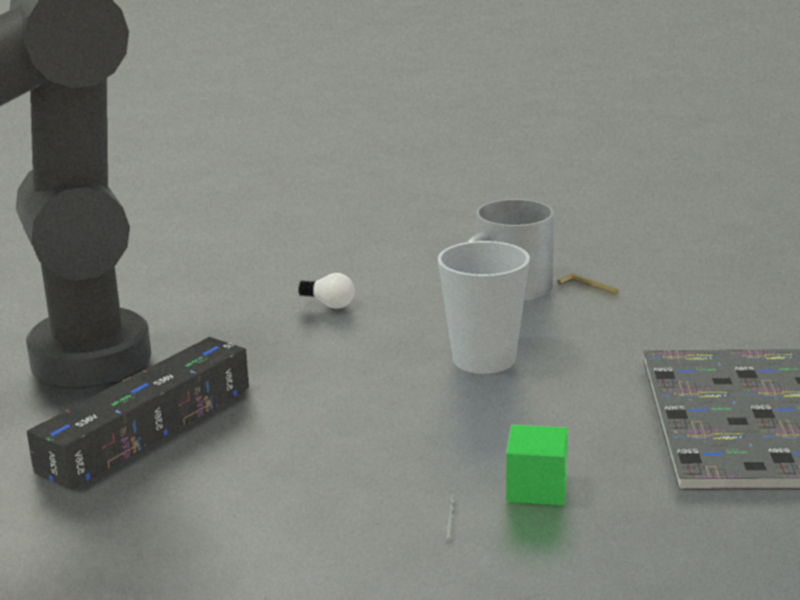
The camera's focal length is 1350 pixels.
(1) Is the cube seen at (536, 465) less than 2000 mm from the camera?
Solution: yes
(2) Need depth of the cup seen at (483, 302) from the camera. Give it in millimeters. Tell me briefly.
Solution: Depth: 1177 mm.
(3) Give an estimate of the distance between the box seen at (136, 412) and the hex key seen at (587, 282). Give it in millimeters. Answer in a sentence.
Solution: The distance is about 511 mm.
